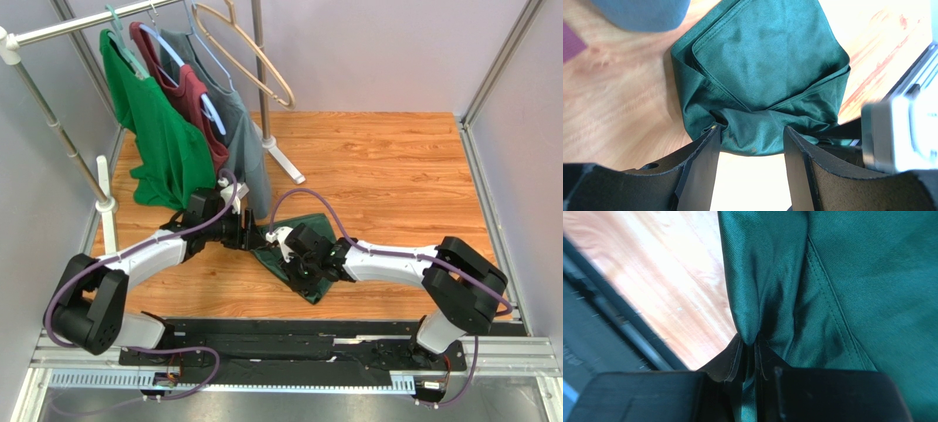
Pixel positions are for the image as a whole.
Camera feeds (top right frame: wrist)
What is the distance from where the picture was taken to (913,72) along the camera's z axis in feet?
1.57

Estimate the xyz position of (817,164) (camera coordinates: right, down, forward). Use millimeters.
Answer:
(26, 23, 77)

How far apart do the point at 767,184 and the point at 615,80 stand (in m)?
0.21

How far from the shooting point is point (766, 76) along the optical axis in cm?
23.1

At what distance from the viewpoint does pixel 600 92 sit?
14.7cm

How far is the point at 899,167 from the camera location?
0.10 m

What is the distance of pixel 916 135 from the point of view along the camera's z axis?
9.6 cm

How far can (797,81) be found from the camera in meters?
0.26

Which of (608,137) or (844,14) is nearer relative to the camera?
(608,137)

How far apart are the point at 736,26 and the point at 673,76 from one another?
8.5 centimetres

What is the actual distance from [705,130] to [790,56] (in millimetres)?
142

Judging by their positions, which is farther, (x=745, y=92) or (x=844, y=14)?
(x=844, y=14)

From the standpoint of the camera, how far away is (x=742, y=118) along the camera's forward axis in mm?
204

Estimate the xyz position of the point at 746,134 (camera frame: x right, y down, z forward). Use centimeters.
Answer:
(-0.7, 2.9, 20.2)

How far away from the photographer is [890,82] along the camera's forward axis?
41.4cm

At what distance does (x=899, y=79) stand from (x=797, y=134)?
0.45m

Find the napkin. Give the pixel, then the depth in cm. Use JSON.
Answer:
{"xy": [760, 66], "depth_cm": 22.5}

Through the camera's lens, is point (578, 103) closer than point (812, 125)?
Yes
